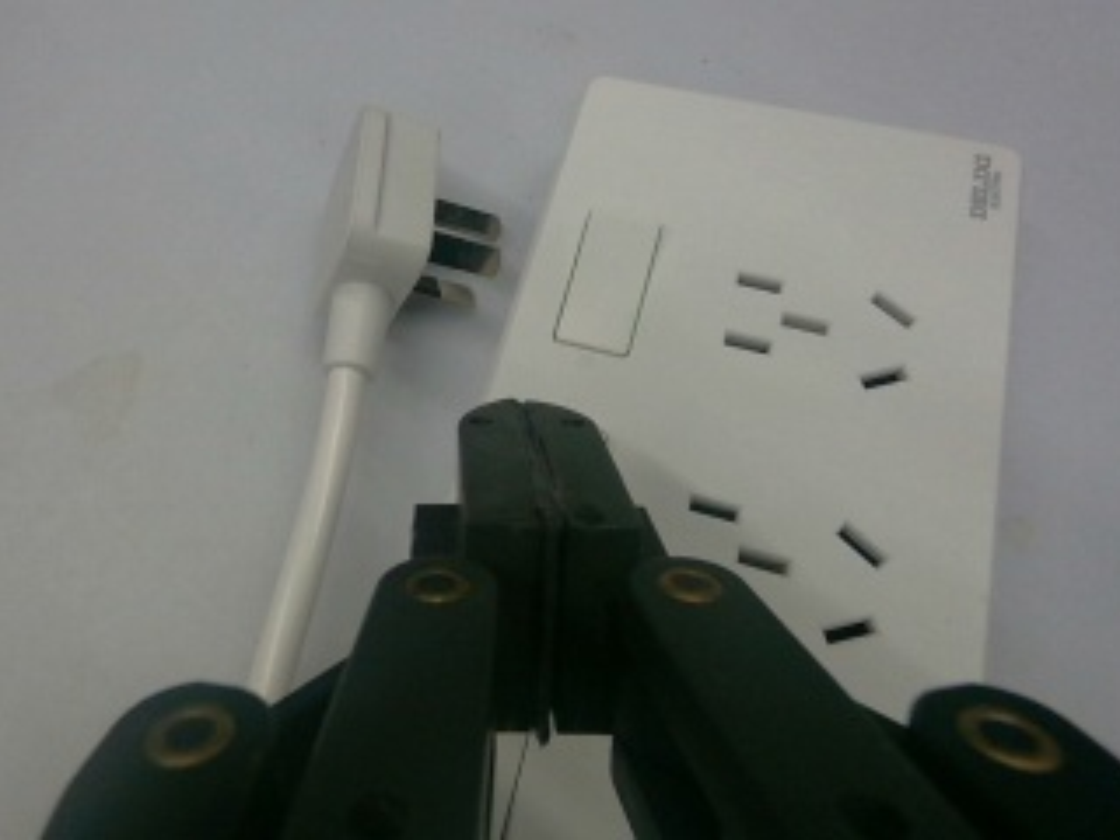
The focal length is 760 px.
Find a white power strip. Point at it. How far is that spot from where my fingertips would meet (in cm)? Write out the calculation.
Where the fingertips would meet: at (514, 463), depth ≈ 11.2 cm
White power strip: at (761, 316), depth ≈ 13.6 cm
Forward = object depth − fingertip depth = 13.6 − 11.2 = 2.4 cm
Right of the fingertips ≈ 4.6 cm
Down from the fingertips ≈ -2.5 cm
Total distance = √(forward² + right² + down²) = √(2.4² + 4.6² + (-2.5)²) = 5.8 cm
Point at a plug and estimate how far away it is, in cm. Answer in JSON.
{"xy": [397, 232], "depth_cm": 13.9}
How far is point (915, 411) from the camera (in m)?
0.127
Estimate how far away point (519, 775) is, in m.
0.107
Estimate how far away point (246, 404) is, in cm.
16.7
